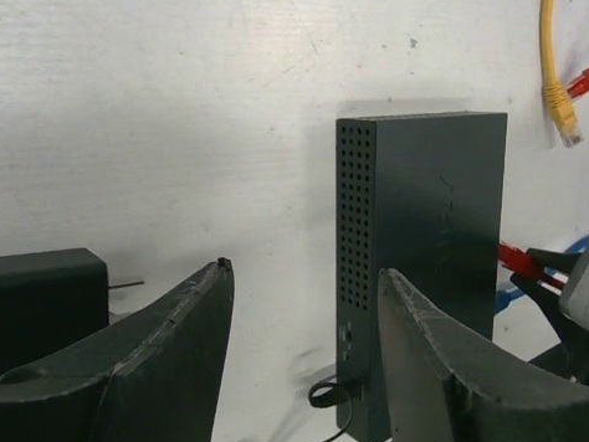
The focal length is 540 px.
Operator: The red plug at (520, 261) sideways from the fingers: how far?
A. left: 4.7 inches
B. right: 4.7 inches
Robot: B.
Operator: The small black box at (9, 308) sideways from the fingers: how far?
A. left: 3.2 inches
B. right: 3.2 inches
Robot: A.
Operator: Along the gripper's forward direction, how far do the fingertips have left to the red plug at (520, 261)?
A. 7.6 inches
B. 2.6 inches
C. 5.4 inches
D. 3.8 inches
Robot: D.
Operator: Let me know the depth of the small black box at (9, 308).
A. 4.2 inches
B. 3.0 inches
C. 5.9 inches
Robot: C.
